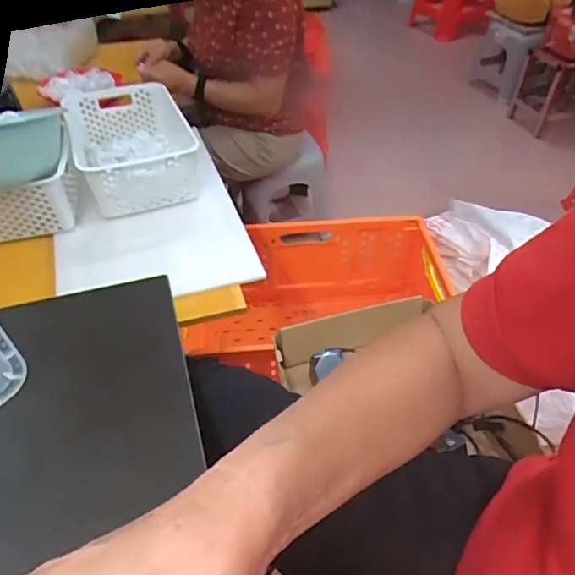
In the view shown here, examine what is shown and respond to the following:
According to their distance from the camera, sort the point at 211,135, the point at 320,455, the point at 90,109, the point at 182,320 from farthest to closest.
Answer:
the point at 211,135, the point at 90,109, the point at 182,320, the point at 320,455

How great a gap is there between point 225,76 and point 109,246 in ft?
1.848

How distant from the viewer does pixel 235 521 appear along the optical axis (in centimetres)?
17.0

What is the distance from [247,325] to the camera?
136.6 cm

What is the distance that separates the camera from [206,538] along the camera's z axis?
6.32 inches

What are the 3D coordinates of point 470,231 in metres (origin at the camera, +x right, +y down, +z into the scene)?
(0.464, -0.142, 1.238)

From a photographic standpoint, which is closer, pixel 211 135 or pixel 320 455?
pixel 320 455

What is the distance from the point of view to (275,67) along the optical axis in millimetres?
1099

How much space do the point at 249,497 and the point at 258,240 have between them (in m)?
1.113

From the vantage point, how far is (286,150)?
144.4cm

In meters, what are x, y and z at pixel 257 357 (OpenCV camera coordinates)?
(-0.060, 0.139, 0.973)

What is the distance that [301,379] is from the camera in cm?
84.1

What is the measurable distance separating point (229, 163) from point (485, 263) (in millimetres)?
712

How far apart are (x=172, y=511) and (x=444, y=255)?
1246mm

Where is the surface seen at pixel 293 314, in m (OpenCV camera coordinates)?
(0.019, 0.079, 1.450)

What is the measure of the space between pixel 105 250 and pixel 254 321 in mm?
615

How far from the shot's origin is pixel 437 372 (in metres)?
0.301

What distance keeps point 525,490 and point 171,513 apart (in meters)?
0.245

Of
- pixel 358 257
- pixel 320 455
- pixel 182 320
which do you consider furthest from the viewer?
pixel 358 257

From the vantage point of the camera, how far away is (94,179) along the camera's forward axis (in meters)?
0.819

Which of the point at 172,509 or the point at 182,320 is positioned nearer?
the point at 172,509

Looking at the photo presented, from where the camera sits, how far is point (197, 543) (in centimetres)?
15.8

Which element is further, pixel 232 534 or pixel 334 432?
pixel 334 432
